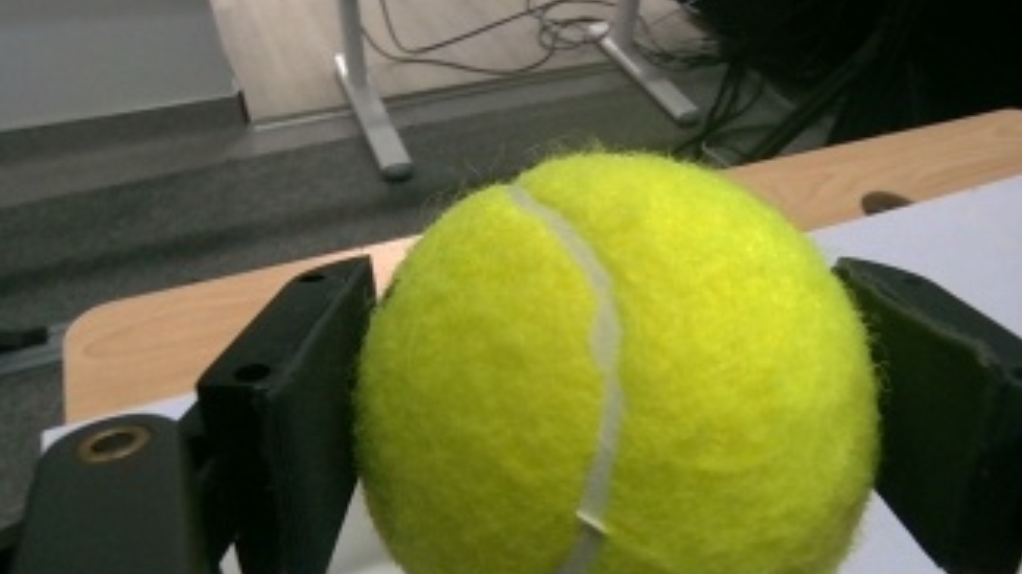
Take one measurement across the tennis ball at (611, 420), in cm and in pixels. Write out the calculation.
Physical span ≈ 6.6 cm
Edge pixels: (358, 420), (876, 420)
Apparent span = 876 - 358 = 518 px
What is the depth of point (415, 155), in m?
1.637
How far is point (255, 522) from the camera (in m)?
0.080
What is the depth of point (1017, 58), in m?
1.231
